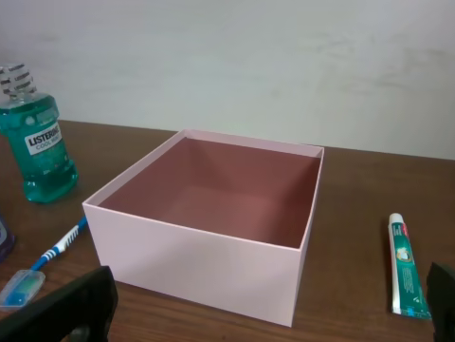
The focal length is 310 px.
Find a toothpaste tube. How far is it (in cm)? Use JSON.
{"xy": [410, 305], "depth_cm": 28.4}
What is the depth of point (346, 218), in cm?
41.7
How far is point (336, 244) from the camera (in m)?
0.37
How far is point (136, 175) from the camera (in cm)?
32.9
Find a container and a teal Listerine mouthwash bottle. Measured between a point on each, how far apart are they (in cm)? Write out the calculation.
Container: pixel (200, 218), depth ≈ 40.1 cm
Teal Listerine mouthwash bottle: pixel (25, 115), depth ≈ 36.3 cm
Difference across the image ≈ 23.9 cm
Depth difference = 40.1 - 36.3 = 3.8 cm
Distance = sqrt(difference across the image^2 + depth difference^2) = sqrt(23.9^2 + 3.8^2) = 24.2 cm
